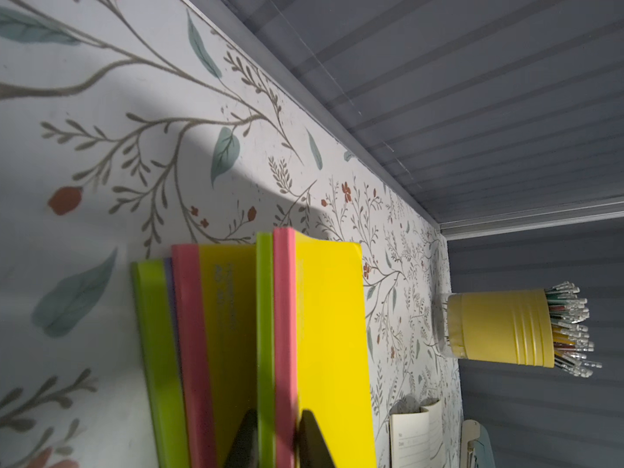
To reach the horizontal middle of the picture, the notebook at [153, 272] must slide right.
In the image, the sideways direction away from the yellow cover at [223, 294] for the gripper is right.
